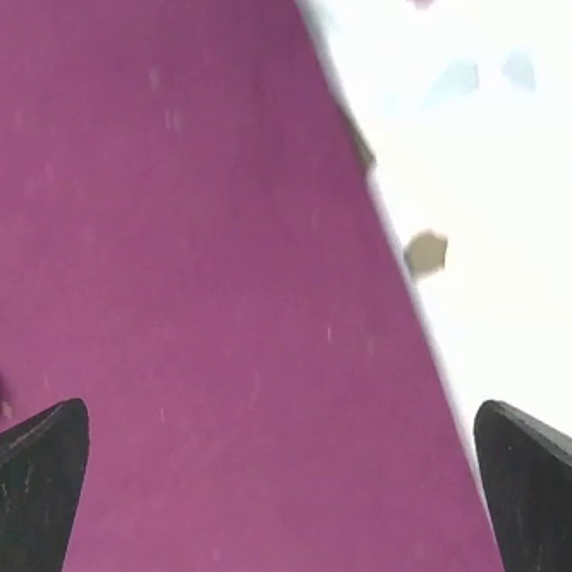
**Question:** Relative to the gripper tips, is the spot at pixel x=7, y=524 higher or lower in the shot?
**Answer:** Lower.

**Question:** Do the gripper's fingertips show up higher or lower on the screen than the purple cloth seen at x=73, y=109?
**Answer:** Lower.

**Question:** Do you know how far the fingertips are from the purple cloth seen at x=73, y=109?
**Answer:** 12.7 cm.

